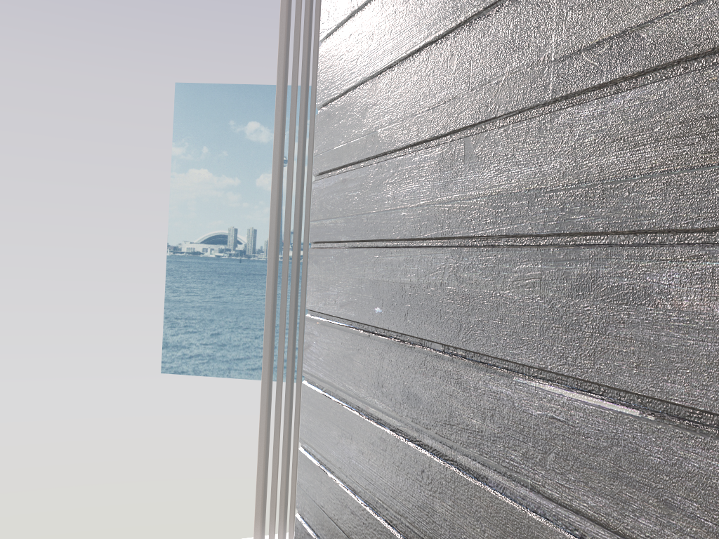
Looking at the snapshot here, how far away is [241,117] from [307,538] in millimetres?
31542

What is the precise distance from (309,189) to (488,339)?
1.07 metres

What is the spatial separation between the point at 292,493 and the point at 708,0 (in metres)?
1.51

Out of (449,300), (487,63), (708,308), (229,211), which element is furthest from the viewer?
(229,211)

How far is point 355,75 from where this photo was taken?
1.01 meters

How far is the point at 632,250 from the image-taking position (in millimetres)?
491

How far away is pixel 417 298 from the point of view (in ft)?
2.60

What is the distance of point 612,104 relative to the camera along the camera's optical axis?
52 cm

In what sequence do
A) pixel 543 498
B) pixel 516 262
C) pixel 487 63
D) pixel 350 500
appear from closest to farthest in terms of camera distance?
pixel 543 498, pixel 516 262, pixel 487 63, pixel 350 500

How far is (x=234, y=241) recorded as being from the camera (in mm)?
31087

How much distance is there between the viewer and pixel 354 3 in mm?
1022

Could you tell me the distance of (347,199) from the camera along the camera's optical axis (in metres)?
1.02

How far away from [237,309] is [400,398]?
101 ft

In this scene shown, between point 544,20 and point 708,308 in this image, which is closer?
point 708,308

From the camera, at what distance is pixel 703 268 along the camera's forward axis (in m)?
0.43

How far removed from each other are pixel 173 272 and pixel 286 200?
31169 mm

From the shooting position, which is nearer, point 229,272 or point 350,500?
point 350,500

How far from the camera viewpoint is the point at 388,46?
0.90 meters

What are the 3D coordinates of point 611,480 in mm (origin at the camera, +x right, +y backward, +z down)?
(202, -500, 169)

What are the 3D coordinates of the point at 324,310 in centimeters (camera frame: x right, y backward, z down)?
(-6, -109, 7)

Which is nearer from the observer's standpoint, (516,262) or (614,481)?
(614,481)

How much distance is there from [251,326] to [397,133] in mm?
30790

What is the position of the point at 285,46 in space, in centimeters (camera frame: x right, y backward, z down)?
(-19, -162, -58)
